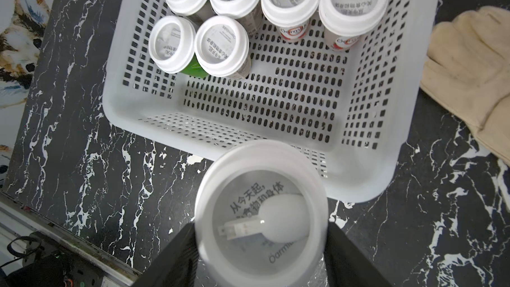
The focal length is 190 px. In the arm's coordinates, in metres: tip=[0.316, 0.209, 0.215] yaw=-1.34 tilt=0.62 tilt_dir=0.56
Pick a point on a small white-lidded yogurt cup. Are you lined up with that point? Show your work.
Small white-lidded yogurt cup: pixel (261, 210)
Spot straight below the gripper: (262, 231)
Gap right in the image ≈ 0.002 m
Gap up in the image ≈ 0.013 m
Image right, in the arm's axes = (cos(yaw), sin(yaw)) = (cos(-1.34), sin(-1.34)) = (0.229, -0.973)
Image up, in the arm's axes = (-sin(yaw), cos(yaw)) = (0.973, 0.229)
Move = gap right × image right + gap up × image up = 0.002 × (0.229, -0.973) + 0.013 × (0.973, 0.229) = (0.013, 0.001) m
New position = tip + move = (0.316, 0.209) + (0.013, 0.001) = (0.329, 0.210) m
Length of the move = √(0.013² + 0.001²) = 0.013 m
Lined up (within 0.02 m)? 0.013 < 0.02, so yes
